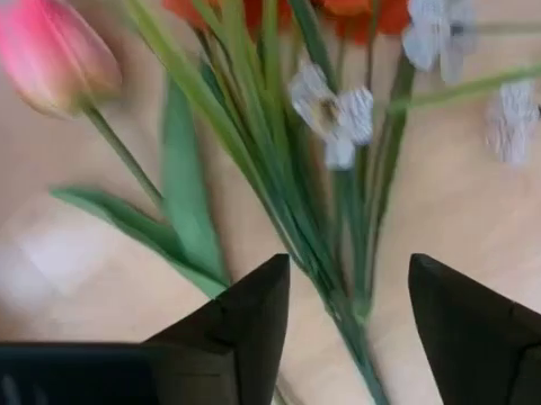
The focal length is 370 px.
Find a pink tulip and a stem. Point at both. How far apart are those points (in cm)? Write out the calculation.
Pink tulip: at (59, 62), depth: about 12.4 cm
Stem: at (91, 111), depth: about 13.8 cm
Gap in the image plane: about 1.4 cm
Depth gap = 13.8 - 12.4 = 1.4 cm
Straight-line distance = sqrt(gap in the image plane^2 + depth gap^2) = sqrt(1.4^2 + 1.4^2) = 2.0 cm
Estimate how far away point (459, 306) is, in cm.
7.1
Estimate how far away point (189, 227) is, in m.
0.151
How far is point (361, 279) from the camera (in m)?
0.154
